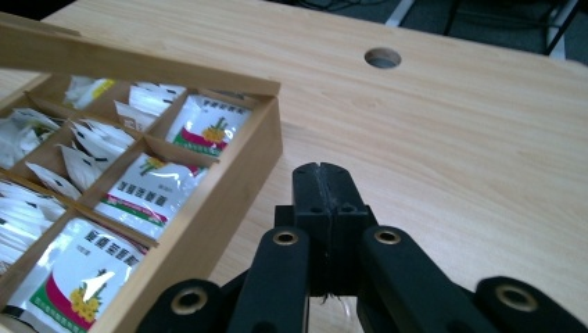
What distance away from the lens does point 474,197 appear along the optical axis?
0.918 ft

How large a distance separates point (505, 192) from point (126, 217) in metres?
0.32

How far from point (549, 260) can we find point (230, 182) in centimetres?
26.5

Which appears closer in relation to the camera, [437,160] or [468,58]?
[437,160]

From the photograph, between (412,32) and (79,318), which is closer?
(79,318)

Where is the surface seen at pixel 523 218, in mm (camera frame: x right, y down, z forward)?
(205, 47, 266)

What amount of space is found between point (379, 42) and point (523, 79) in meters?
0.19

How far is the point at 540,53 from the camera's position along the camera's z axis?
4.901ft

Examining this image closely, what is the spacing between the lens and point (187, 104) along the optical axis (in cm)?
26.6

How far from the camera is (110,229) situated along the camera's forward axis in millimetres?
201

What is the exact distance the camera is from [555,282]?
234 millimetres

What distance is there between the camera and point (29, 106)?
0.28 meters

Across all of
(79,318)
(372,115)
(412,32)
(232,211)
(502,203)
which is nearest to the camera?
(79,318)

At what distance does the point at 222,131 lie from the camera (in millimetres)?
243

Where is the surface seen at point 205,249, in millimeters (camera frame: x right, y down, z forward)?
(-65, 62, 224)

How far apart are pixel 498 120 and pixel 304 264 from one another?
14.39 inches

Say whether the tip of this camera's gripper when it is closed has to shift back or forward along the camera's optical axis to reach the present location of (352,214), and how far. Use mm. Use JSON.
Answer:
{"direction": "back", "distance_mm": 35}

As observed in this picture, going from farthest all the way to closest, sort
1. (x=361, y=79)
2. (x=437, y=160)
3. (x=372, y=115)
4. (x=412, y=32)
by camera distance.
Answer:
(x=412, y=32) → (x=361, y=79) → (x=372, y=115) → (x=437, y=160)

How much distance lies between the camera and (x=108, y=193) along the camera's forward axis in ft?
0.71

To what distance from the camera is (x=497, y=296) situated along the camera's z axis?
0.174 feet

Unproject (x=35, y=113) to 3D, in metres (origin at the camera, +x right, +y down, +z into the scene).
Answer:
(-0.226, -0.047, 0.262)

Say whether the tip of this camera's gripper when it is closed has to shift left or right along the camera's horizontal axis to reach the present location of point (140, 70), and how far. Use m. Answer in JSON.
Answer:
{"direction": "left", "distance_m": 0.081}

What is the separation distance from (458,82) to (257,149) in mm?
281

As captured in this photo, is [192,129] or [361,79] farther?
[361,79]

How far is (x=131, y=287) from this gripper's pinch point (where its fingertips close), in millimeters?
130

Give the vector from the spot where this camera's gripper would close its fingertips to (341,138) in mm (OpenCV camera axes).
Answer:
(44, -37, 216)

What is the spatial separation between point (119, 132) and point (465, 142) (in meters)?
0.33
